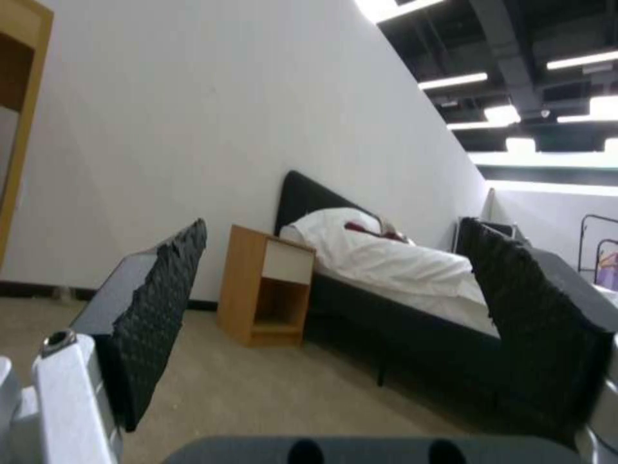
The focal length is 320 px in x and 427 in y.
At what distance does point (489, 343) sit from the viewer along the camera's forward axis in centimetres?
117.1

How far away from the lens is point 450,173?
12.920ft

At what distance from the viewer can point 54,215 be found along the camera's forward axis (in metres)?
1.326

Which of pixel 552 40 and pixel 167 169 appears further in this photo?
pixel 552 40

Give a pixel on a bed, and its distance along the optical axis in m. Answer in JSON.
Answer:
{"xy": [400, 263], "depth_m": 1.497}

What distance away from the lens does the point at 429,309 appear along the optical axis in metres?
1.362

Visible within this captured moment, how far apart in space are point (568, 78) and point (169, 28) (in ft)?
18.520

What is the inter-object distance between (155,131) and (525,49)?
197.79 inches

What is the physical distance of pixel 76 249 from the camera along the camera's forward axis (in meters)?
1.387

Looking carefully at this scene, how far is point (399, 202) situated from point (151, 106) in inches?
93.31

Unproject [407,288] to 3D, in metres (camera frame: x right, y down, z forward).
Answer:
(0.454, 0.196, 1.440)

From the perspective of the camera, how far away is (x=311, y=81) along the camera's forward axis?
2262mm

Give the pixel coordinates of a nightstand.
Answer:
(266, 292)

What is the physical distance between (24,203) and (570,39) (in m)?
6.105

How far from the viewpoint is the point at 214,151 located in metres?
1.804

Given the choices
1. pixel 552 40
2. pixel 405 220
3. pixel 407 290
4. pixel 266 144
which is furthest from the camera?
pixel 552 40

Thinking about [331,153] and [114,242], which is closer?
[114,242]

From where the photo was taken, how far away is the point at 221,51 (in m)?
1.779

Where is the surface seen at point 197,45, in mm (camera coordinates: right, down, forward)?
(-599, -753, 1686)
